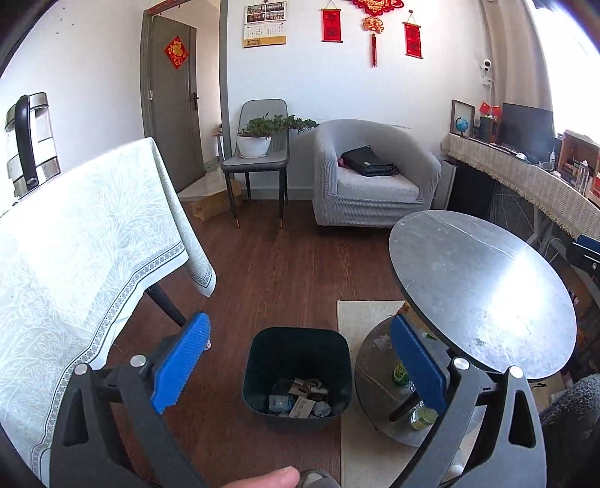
Need depth of the point at (263, 212) from the camera. Use meters.
Roughly 1.69m from the viewpoint.
From where this photo was taken, how far away is the grey armchair at (371, 176) (meters)?
About 1.25m from the camera.
From this vantage point, how far off is the plant at (259, 150) (meters)?
1.35m or so.
Seen from the camera, which is farther off, the point at (244, 330) or the round table at (484, 285)?
Probably the point at (244, 330).
Is the dark green trash bin at (296, 347) farther from the camera than the point at (402, 78)?
No.
For my depth test, please say which of the point at (267, 393) and the point at (301, 291) is the farther object.
Farther: the point at (301, 291)
How far away does the point at (293, 172) sit from the point where this was shot (meters)?
Close to 1.73m.
